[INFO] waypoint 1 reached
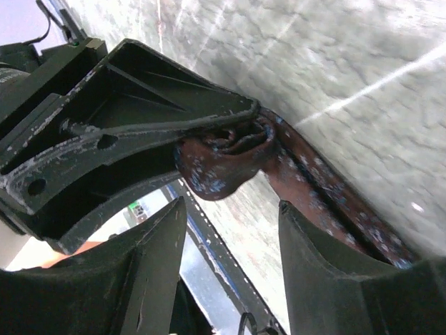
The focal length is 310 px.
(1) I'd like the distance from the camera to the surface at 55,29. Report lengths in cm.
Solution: 56.8 centimetres.
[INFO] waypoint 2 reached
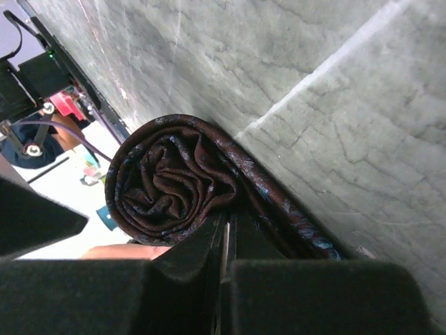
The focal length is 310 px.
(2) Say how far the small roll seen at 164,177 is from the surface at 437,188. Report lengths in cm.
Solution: 10.3 centimetres.
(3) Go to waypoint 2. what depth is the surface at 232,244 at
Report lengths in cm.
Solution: 9.1 centimetres.
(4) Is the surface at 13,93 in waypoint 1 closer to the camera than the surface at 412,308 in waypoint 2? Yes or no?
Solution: No.
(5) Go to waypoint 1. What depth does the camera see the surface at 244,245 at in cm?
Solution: 30.3 centimetres.
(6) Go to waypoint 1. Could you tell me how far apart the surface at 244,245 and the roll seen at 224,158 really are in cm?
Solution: 17.2 centimetres.
